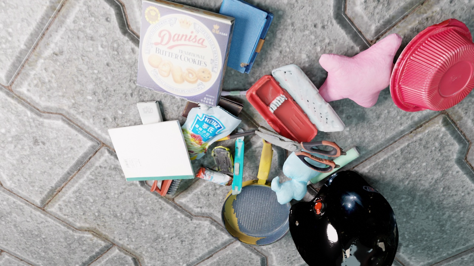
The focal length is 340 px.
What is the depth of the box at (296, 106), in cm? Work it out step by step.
Edges: (265, 75), (314, 137)
True size ≈ 17.6 cm
Size in the image = √((314 - 265)² + (137 - 75)²) = 79 px
Distance = focal length · true size / size in the image = 340 · 17.6 / 79 = 75.7 cm
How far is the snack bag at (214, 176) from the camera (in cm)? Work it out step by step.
Edges: (198, 171), (231, 182)
True size ≈ 9.5 cm
Size in the image = √((231 - 198)² + (182 - 171)²) = 35 px
Distance = focal length · true size / size in the image = 340 · 9.5 / 35 = 92.3 cm
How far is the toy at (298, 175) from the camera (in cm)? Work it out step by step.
Edges: (310, 158), (278, 202)
True size ≈ 13.4 cm
Size in the image = √((310 - 278)² + (202 - 158)²) = 54 px
Distance = focal length · true size / size in the image = 340 · 13.4 / 54 = 84.4 cm
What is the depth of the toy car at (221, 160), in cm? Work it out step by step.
Edges: (219, 145), (228, 174)
True size ≈ 7.7 cm
Size in the image = √((228 - 219)² + (174 - 145)²) = 30 px
Distance = focal length · true size / size in the image = 340 · 7.7 / 30 = 87.3 cm
